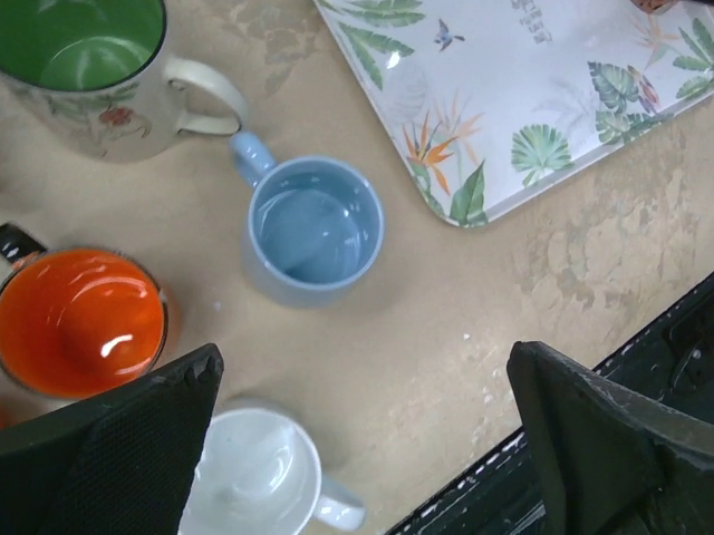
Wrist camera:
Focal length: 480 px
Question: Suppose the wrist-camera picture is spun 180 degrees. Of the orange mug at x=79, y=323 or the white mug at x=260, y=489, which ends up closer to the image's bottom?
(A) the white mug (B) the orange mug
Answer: (B)

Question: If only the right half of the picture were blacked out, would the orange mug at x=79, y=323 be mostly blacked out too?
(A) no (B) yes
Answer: (A)

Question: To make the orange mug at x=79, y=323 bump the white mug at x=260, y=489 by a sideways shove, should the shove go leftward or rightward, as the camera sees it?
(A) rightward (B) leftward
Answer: (A)

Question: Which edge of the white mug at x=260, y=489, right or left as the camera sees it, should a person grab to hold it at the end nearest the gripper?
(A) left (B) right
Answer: (B)

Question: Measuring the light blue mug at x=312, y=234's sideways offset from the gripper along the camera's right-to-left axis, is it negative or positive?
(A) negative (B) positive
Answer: (B)

